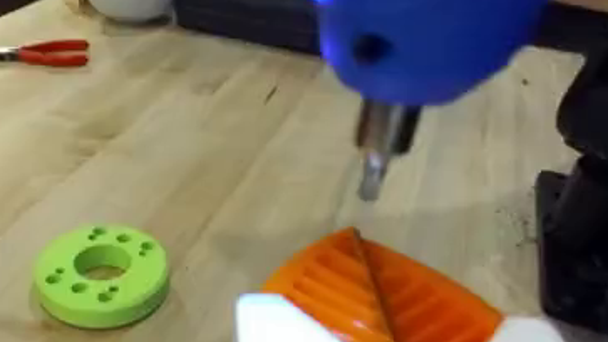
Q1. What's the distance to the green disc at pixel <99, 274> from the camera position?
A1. Roughly 402 mm

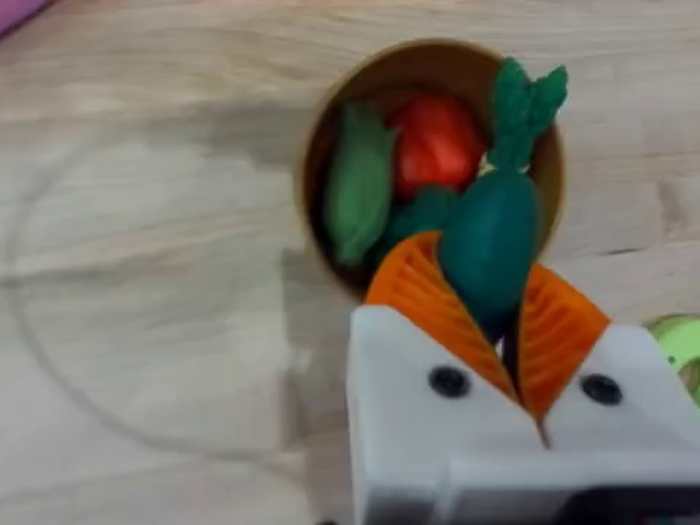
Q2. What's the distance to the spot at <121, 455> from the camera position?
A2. Roughly 343 mm

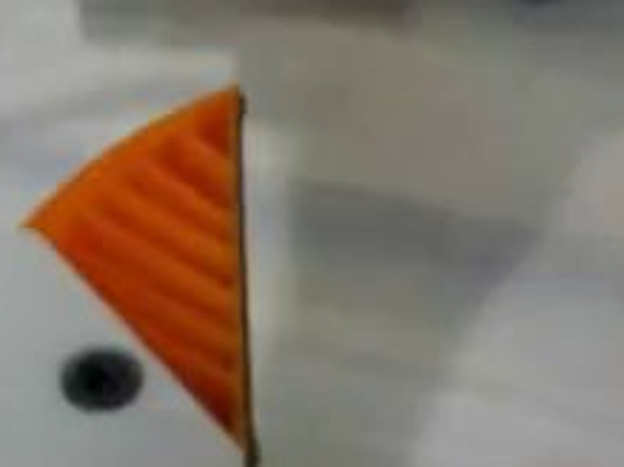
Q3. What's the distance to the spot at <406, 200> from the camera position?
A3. Roughly 281 mm

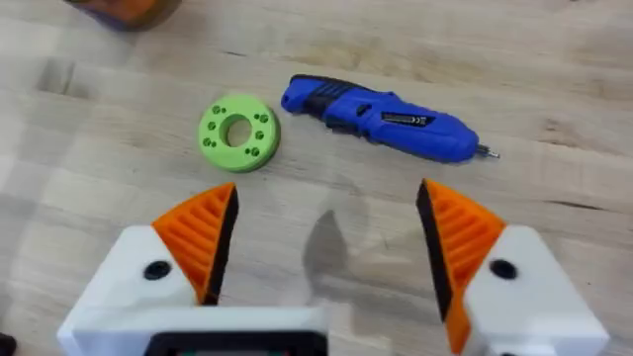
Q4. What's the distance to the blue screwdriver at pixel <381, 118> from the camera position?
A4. Roughly 358 mm

